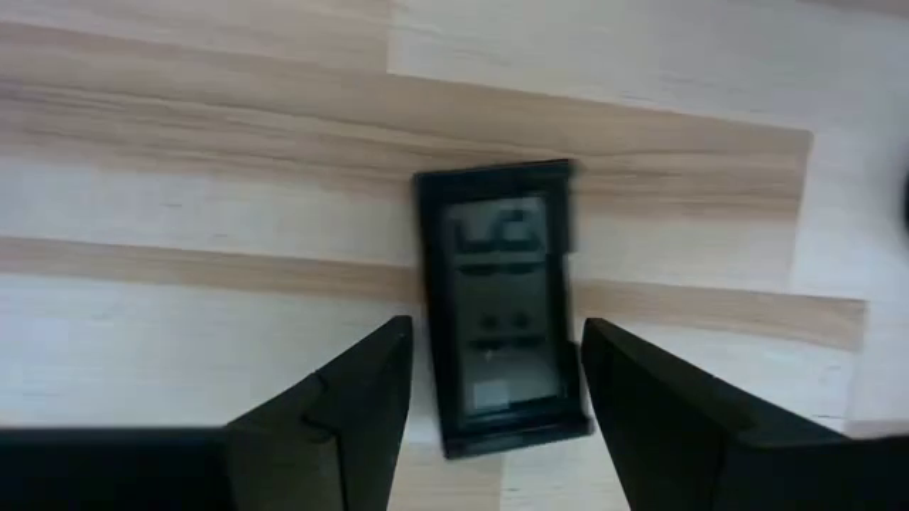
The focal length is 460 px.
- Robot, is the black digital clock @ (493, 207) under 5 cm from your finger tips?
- Yes.
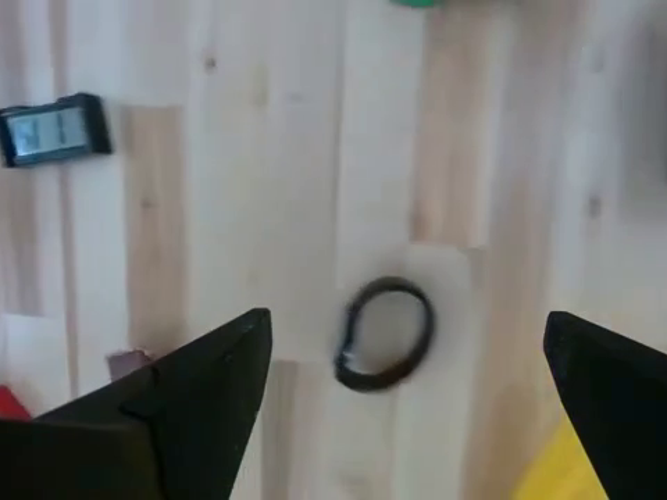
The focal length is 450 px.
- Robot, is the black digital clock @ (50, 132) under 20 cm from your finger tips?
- No.
